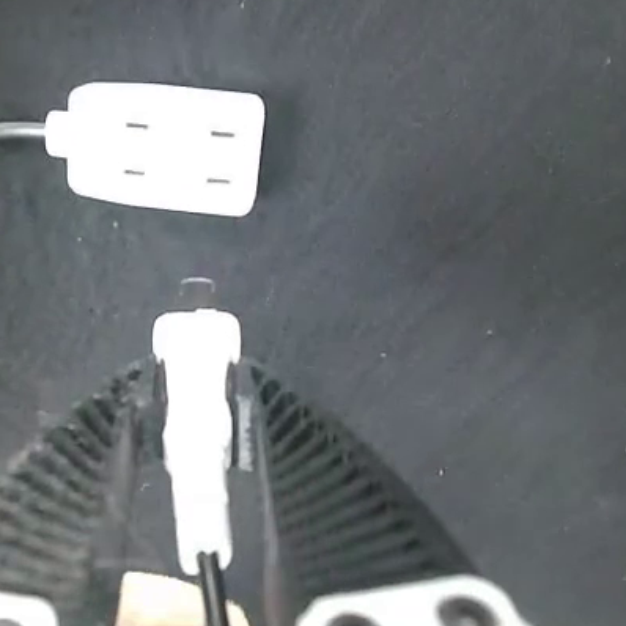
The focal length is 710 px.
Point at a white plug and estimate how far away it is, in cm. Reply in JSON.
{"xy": [140, 145], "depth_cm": 17.9}
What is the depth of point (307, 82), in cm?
19.0
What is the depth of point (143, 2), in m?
0.184
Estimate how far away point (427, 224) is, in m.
0.203
